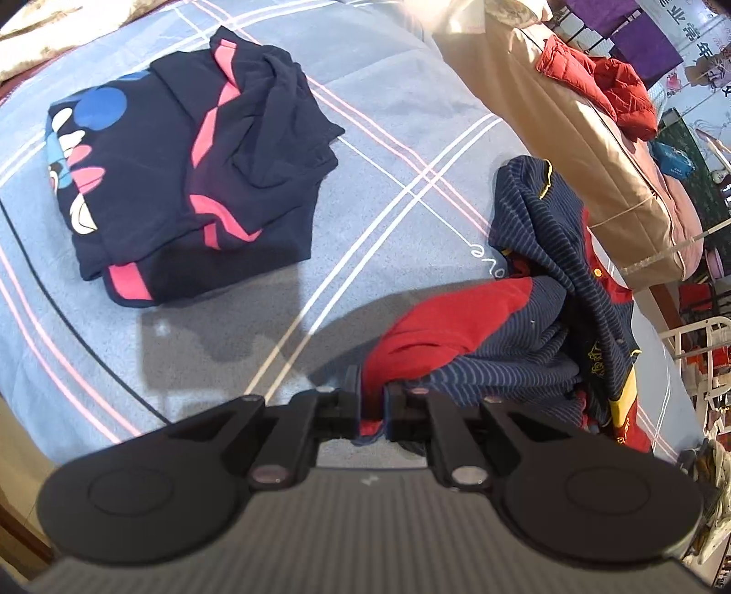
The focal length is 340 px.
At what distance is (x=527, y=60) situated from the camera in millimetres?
707

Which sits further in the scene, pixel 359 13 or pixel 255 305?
pixel 359 13

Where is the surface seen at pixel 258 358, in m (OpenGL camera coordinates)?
(-0.078, -0.045, -0.220)

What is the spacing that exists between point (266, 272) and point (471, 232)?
0.658 feet

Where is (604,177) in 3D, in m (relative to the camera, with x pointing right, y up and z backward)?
(0.708, 0.351, -0.808)

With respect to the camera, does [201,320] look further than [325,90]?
No

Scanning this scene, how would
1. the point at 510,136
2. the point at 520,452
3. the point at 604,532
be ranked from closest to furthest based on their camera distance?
the point at 604,532 → the point at 520,452 → the point at 510,136

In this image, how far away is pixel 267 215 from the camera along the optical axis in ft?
0.74

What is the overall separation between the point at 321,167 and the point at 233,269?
10.4 centimetres

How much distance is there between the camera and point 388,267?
0.910ft

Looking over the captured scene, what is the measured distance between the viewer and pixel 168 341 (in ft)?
0.64

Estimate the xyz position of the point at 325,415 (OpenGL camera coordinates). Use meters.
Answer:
(-0.014, -0.036, -0.093)

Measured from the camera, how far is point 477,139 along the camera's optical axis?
36.6 cm

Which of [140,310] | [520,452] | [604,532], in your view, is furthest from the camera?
[140,310]

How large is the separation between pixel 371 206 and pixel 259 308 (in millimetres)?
129

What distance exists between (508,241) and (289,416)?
0.31 metres

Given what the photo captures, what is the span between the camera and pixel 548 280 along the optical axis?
301 millimetres

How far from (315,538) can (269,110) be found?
276 mm

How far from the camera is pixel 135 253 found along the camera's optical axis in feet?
0.60

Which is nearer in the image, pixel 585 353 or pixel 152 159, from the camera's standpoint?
pixel 152 159

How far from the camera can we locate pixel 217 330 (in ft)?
0.70

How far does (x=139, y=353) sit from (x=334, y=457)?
153mm

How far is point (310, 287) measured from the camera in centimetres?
24.8
